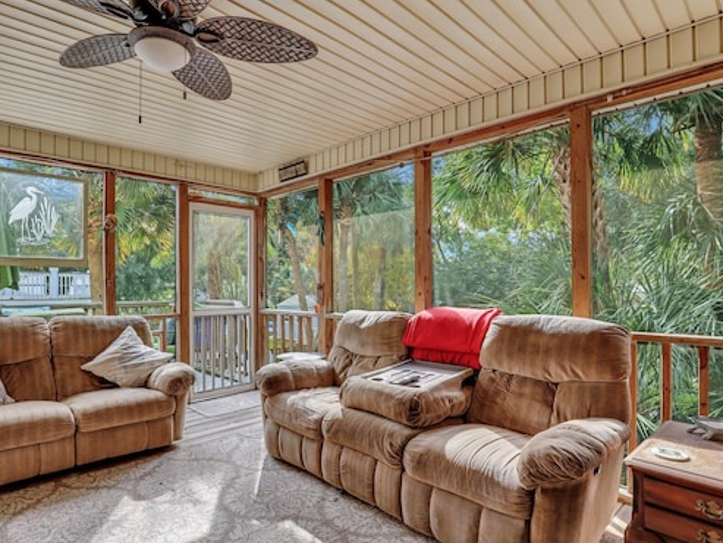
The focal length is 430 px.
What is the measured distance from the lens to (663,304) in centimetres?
276

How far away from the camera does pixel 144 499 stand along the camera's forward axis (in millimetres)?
2546

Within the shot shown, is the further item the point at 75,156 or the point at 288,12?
the point at 75,156

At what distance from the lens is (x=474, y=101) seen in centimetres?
339

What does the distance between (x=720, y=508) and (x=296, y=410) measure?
2.20 meters

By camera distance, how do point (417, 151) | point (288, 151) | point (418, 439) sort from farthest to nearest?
point (288, 151)
point (417, 151)
point (418, 439)

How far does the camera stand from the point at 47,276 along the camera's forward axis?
13.4ft

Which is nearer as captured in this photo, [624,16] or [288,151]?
[624,16]

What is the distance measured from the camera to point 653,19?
7.90 ft

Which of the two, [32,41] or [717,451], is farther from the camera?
[32,41]

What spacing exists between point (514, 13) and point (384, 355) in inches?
88.7

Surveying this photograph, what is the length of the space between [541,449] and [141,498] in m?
2.32

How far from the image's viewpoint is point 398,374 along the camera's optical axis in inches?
108

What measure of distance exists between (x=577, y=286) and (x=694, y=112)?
1.22 metres

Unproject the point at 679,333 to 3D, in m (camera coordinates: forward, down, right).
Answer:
(2.66, 0.38, 1.91)

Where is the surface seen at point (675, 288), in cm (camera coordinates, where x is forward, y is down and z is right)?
(273, 11, 193)

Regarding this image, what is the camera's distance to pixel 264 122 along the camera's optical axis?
379 cm

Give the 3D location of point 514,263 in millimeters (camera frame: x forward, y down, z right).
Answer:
(3350, -57, 1160)

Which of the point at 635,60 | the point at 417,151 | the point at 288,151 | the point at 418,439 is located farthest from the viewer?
the point at 288,151

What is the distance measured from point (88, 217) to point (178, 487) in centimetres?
297

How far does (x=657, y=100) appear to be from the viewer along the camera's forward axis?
2.76 m

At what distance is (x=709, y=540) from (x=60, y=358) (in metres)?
4.11

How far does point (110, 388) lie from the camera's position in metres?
3.45
